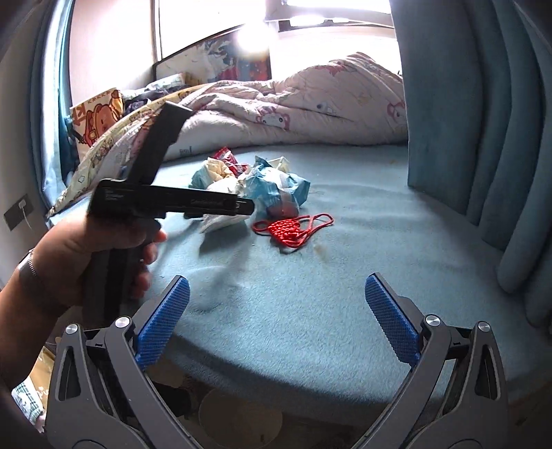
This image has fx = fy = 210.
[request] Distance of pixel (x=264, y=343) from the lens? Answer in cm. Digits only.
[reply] 13.4
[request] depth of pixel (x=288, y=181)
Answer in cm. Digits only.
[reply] 26.7
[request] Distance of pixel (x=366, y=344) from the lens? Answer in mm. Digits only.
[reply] 121
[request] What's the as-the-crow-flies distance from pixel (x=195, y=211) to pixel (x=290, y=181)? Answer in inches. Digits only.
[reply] 5.4
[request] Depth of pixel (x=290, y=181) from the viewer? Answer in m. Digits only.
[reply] 0.268
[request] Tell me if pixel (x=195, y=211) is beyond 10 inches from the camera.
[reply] no
